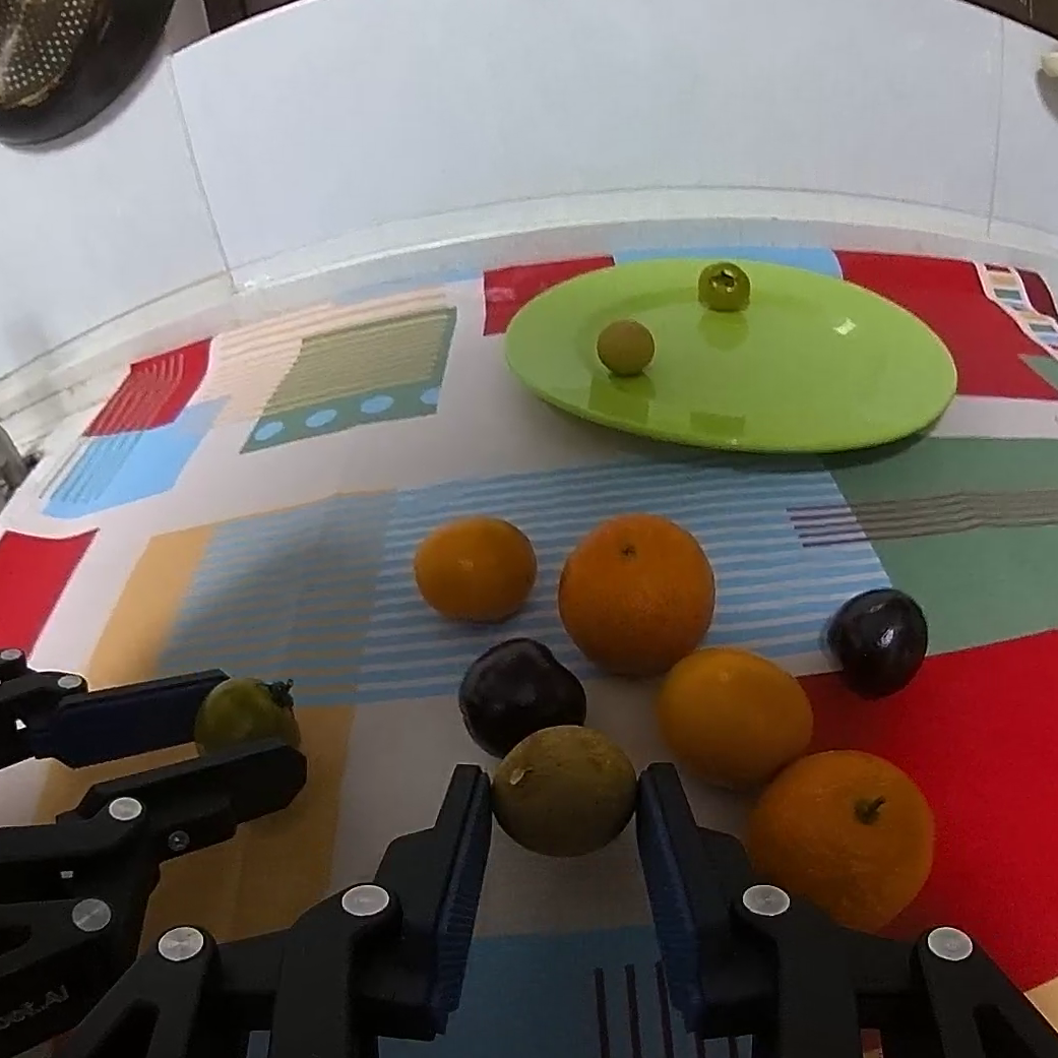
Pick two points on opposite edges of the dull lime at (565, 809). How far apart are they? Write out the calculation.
Physical size ≈ 2.5 cm
Edge pixels: (560, 725), (569, 857)
Size in the image = √((569 - 560)² + (857 - 725)²) = 132 px
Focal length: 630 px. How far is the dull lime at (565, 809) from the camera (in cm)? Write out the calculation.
Depth = focal length · physical size / size in the image = 630 · 2.5 / 132 = 11.9 cm
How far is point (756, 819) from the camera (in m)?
0.119
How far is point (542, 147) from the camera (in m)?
0.326
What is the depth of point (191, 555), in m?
0.233
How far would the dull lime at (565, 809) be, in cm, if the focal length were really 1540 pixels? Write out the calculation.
Depth = focal length · physical size / size in the image = 1540 · 2.5 / 132 = 29.2 cm
